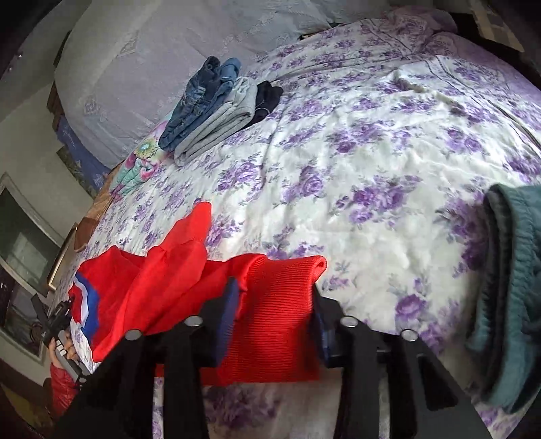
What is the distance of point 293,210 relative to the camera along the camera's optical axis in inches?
6.79

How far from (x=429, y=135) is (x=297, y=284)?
7.04 inches

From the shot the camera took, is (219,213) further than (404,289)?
Yes

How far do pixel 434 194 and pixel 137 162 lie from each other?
0.718 m

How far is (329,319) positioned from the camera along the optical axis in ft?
0.264

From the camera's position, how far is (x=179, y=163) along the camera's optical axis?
462 mm

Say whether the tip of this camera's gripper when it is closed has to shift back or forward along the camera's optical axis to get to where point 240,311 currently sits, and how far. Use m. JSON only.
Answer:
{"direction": "back", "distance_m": 0.023}

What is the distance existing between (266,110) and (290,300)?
401 mm

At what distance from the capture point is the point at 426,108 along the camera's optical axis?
6.39 inches

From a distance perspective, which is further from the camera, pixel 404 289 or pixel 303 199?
pixel 303 199

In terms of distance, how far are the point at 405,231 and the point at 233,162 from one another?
0.800ft

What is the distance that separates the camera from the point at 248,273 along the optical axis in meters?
0.125

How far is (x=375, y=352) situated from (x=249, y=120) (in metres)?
0.419

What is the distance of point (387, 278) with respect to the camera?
3.86 inches

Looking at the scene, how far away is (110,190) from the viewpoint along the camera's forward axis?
0.707 m

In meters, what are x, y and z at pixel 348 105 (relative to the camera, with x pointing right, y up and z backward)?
(0.110, 0.180, -0.247)

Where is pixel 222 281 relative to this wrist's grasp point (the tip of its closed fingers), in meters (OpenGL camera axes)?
(-0.034, 0.002, -0.005)

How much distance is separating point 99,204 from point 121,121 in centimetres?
46.6

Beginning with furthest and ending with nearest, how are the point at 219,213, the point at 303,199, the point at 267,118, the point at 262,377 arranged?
the point at 267,118 > the point at 219,213 > the point at 303,199 > the point at 262,377

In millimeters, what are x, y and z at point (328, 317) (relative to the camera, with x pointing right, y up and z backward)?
(24, -37, -82)

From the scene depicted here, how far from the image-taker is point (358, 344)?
63 mm

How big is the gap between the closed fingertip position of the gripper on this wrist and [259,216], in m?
0.080

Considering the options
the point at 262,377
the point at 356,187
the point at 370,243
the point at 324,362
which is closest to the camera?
the point at 324,362

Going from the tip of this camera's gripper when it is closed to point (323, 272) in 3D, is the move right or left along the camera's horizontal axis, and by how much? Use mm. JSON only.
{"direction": "right", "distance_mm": 30}

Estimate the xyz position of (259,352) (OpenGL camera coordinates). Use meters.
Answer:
(-0.006, -0.060, -0.090)

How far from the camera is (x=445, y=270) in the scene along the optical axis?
0.080 metres
